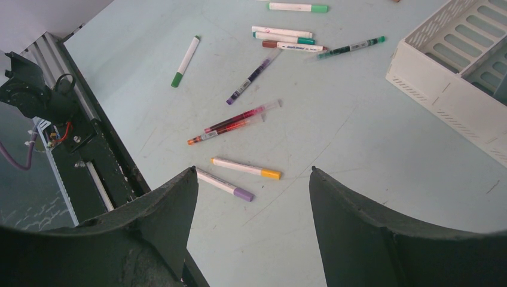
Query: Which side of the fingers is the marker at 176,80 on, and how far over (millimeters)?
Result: My estimate is 159mm left.
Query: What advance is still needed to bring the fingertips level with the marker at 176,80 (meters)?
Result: Roughly 0.349m.
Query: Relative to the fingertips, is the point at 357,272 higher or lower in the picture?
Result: The point at 357,272 is lower in the picture.
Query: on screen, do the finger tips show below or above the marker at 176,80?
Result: The finger tips appear below the marker at 176,80 in the image.
